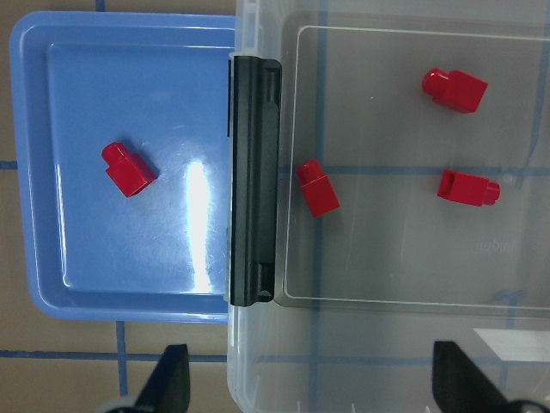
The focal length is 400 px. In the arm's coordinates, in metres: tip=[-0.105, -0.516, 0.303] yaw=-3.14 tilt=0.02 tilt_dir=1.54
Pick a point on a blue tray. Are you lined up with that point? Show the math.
Blue tray: pixel (100, 79)
Spot straight below the gripper: (290, 222)
Offset right in the picture: about -0.206 m
Offset up in the picture: about 0.162 m
Picture right, in the arm's axes = (cos(yaw), sin(yaw)) = (cos(-3.14), sin(-3.14)) = (-1.000, -0.002)
Picture up, in the arm's axes = (-sin(yaw), cos(yaw)) = (0.002, -1.000)
Move = offset right * picture right + offset up * picture up = -0.206 * (-1.000, -0.002) + 0.162 * (0.002, -1.000) = (0.206, -0.162) m
New position = tip + move = (-0.105, -0.516) + (0.206, -0.162) = (0.101, -0.678) m
Distance to move = sqrt(0.206^2 + (-0.162)^2) = 0.262 m
Lined up (within 0.02 m)? 0.262 >= 0.02, so no
